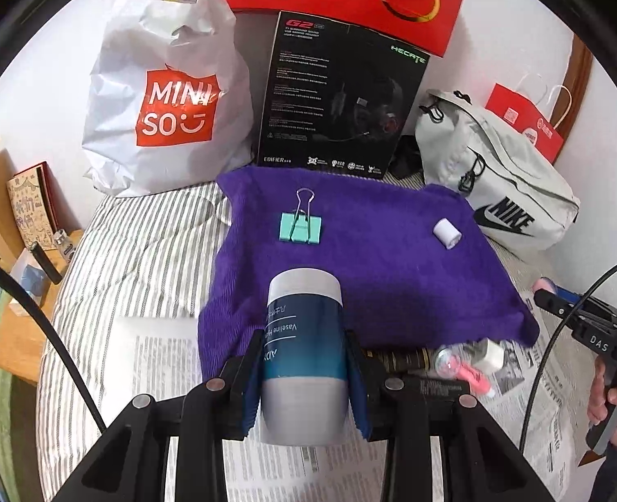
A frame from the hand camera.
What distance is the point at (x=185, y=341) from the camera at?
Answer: 0.17 meters
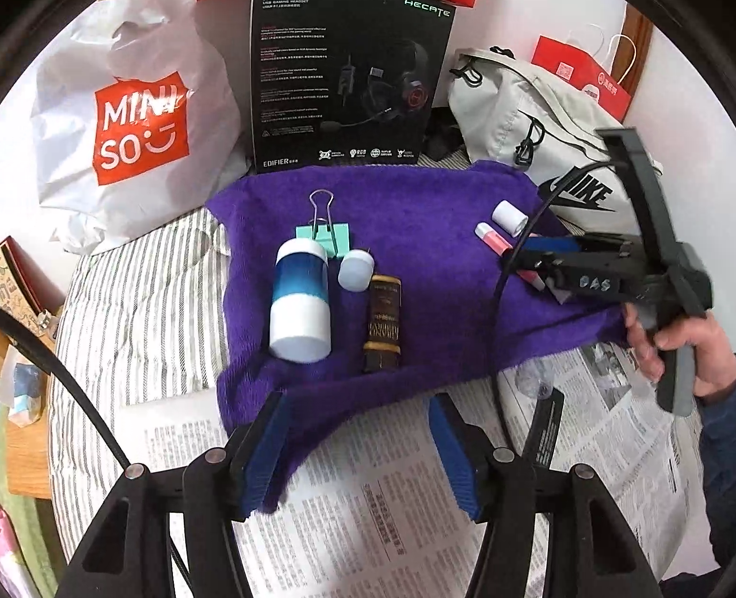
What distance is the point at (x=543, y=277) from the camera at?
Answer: 0.25 meters
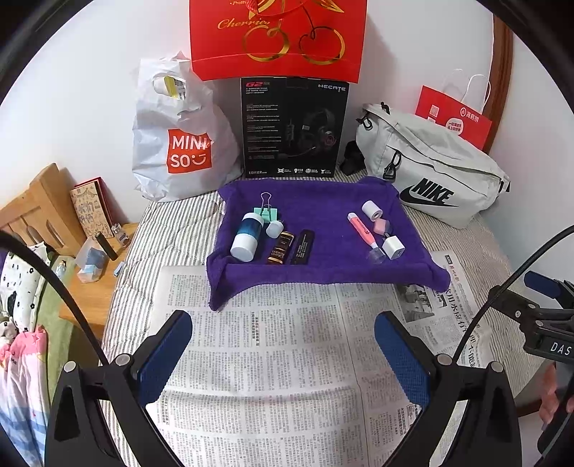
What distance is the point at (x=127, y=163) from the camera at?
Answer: 0.49 meters
